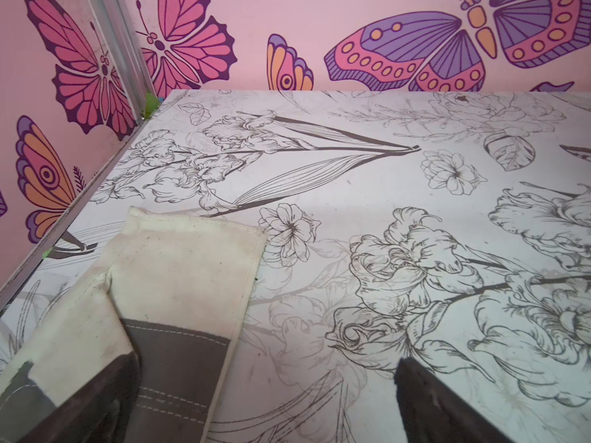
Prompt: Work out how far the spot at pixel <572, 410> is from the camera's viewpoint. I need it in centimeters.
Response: 15.9 cm.

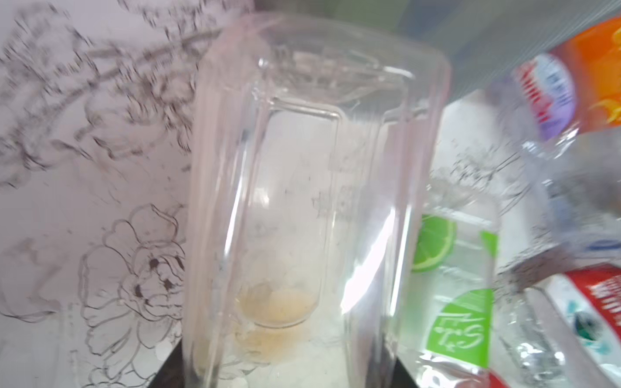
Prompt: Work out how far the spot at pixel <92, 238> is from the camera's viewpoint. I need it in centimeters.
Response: 19.4 cm.

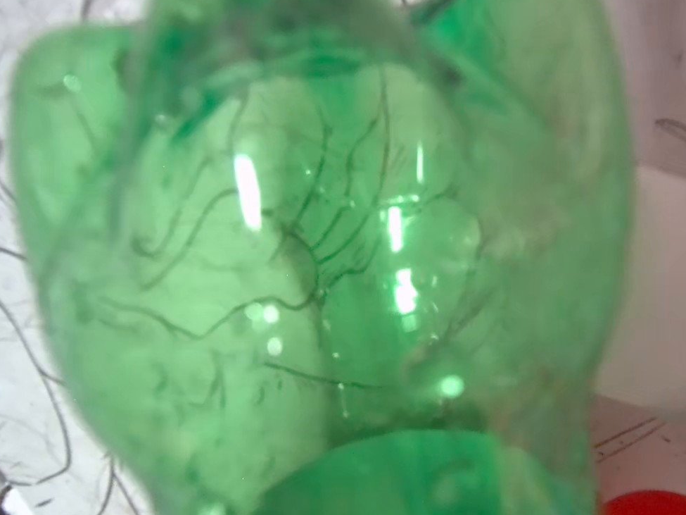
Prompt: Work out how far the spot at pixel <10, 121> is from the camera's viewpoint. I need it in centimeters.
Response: 9.8 cm.

